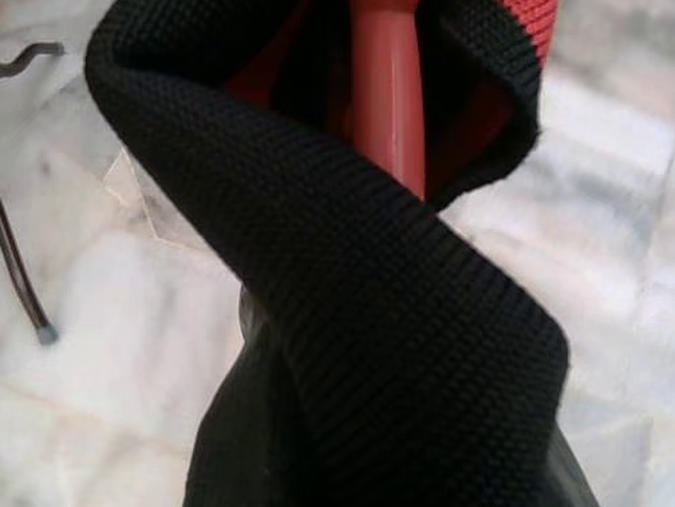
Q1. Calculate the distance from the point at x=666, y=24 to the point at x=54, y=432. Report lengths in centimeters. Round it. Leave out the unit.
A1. 129

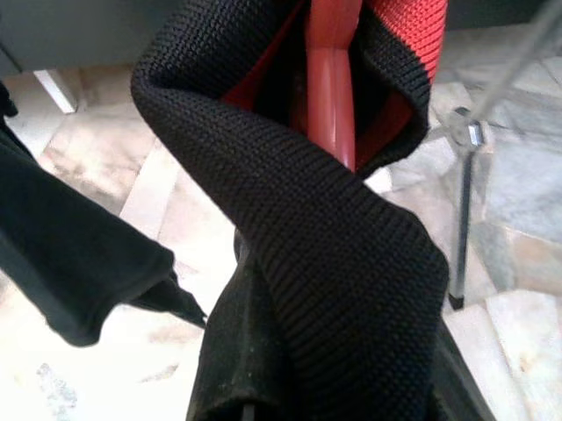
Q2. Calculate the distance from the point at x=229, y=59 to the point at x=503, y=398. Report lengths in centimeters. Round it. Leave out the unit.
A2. 84

